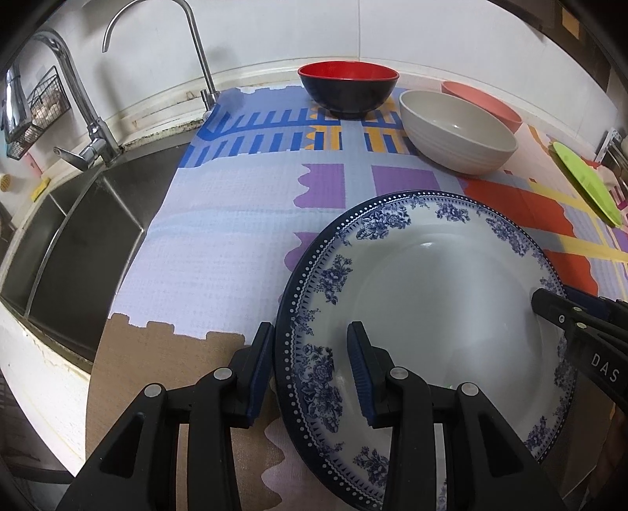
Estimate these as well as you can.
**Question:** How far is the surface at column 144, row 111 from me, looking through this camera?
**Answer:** 32.9 cm

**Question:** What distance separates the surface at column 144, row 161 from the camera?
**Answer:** 29.6 cm

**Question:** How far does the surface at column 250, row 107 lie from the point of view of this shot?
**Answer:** 29.8 cm

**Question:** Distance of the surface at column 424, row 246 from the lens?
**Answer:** 14.7 cm

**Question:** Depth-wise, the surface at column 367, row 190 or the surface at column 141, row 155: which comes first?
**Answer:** the surface at column 367, row 190

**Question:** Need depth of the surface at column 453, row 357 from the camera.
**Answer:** 11.2 cm

